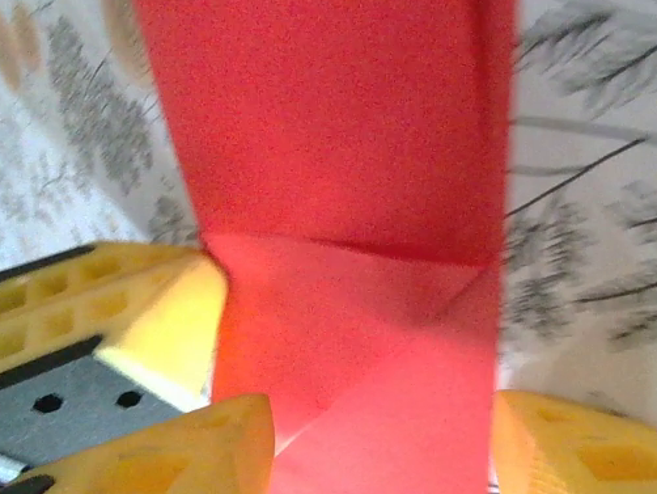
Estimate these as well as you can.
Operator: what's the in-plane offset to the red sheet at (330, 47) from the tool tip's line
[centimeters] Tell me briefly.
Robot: Move 1.0 cm left and 6.1 cm up.
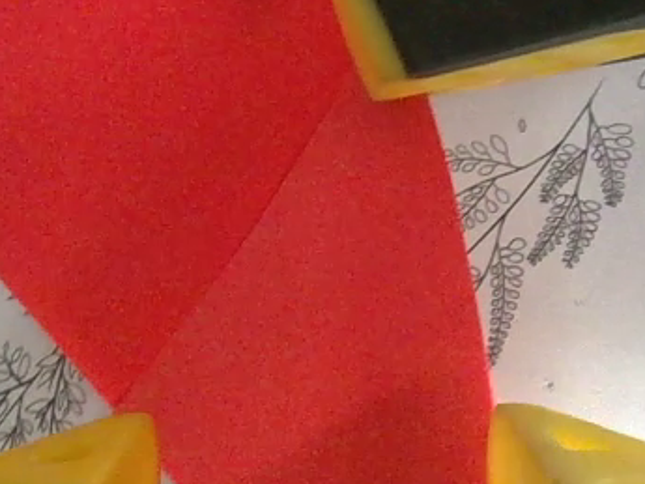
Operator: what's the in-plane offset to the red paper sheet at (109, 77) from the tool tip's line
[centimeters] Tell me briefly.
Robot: Move 4.4 cm left and 2.5 cm up.
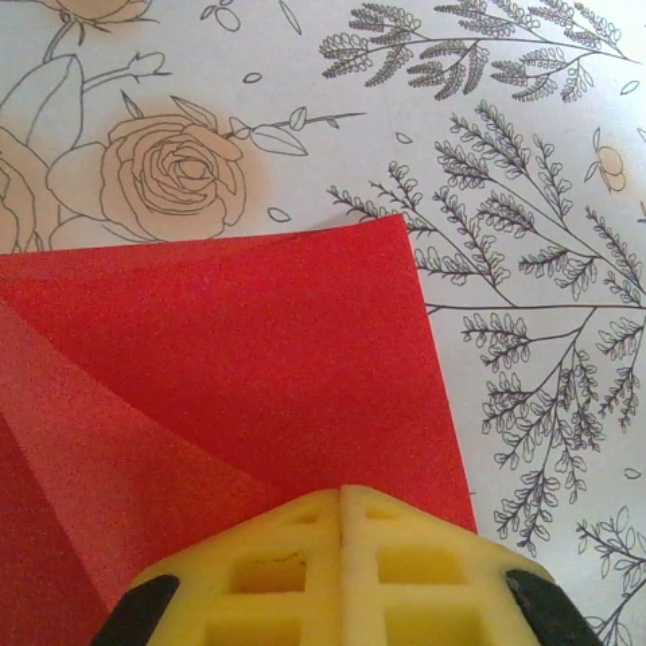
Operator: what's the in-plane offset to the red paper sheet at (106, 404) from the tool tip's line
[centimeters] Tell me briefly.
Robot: Move 3.8 cm left and 2.3 cm up.
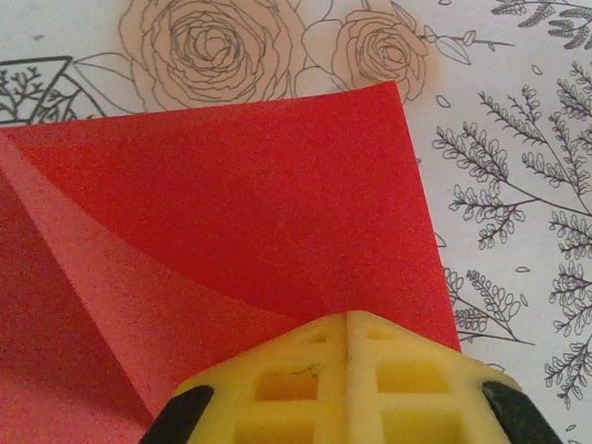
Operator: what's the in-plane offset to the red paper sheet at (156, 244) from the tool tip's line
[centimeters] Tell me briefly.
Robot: Move 3.8 cm left and 2.3 cm up.
